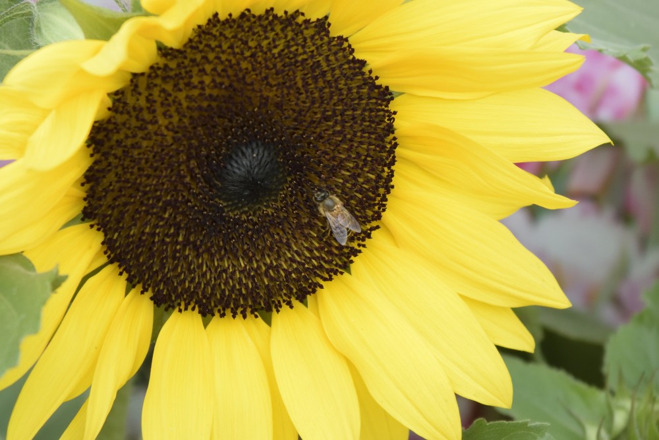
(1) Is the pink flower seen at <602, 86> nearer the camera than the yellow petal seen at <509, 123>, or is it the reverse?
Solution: yellow petal
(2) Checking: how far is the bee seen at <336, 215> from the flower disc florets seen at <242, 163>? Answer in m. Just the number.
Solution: 0.026
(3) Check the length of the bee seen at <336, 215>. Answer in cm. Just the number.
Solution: 1.3
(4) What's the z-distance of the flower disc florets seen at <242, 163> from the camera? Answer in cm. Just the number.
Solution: 29.6
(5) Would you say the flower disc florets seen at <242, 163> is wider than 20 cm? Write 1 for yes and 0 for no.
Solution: 0
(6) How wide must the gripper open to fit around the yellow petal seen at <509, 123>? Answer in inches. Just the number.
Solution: 0.6
